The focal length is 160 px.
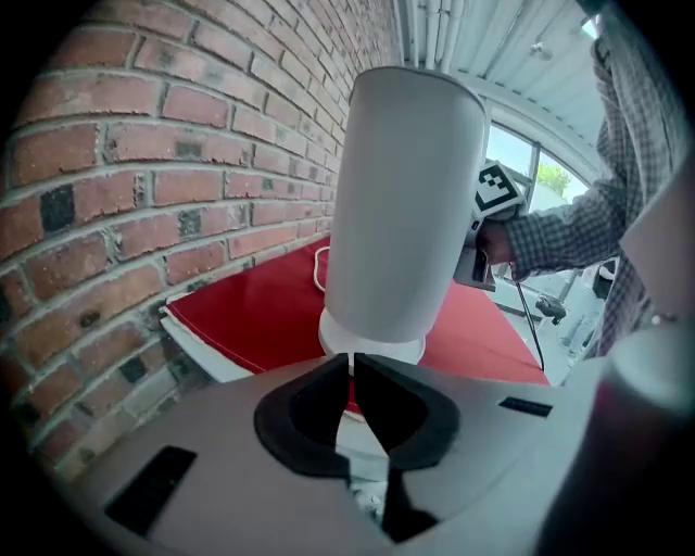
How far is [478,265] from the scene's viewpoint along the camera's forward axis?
0.18 m

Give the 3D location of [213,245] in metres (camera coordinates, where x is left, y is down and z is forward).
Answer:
(0.235, -0.051, 0.231)

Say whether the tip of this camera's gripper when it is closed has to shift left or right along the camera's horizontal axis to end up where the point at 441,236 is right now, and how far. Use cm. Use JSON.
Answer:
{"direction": "right", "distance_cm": 5.0}

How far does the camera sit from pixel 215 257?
0.793ft

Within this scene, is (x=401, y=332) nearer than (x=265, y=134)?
Yes

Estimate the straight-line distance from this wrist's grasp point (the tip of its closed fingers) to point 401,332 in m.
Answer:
0.04

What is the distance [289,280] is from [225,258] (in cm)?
13.0

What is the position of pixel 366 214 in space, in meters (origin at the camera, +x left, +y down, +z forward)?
(-0.010, -0.039, 0.101)

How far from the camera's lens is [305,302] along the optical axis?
25.8 centimetres

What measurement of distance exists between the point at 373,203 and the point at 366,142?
0.04 m

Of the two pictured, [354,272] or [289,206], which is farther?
[289,206]

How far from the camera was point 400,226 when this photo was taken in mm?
95

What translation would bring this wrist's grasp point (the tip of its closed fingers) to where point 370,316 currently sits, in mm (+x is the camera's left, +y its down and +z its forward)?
(-8, -22, 13)

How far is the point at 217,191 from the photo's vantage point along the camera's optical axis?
0.21 metres

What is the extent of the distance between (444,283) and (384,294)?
0.05 m

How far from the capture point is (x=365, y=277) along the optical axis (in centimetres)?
11.4

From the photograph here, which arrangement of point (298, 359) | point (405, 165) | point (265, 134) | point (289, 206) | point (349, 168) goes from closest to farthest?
point (405, 165), point (349, 168), point (298, 359), point (265, 134), point (289, 206)

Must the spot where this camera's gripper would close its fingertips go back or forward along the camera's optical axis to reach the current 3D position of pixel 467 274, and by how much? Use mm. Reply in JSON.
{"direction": "forward", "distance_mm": 79}

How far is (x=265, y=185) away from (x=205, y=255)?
188mm

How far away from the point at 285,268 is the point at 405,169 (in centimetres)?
32.8

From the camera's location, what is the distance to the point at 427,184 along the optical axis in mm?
82

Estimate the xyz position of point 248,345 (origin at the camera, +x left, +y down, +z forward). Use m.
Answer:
(0.116, 0.080, 0.161)

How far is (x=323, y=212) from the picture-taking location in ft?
1.97

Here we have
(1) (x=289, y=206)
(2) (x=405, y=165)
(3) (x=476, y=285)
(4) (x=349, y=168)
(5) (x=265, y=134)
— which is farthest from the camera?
(1) (x=289, y=206)

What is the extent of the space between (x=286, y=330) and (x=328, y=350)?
6.6cm

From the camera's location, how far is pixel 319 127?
0.38 metres
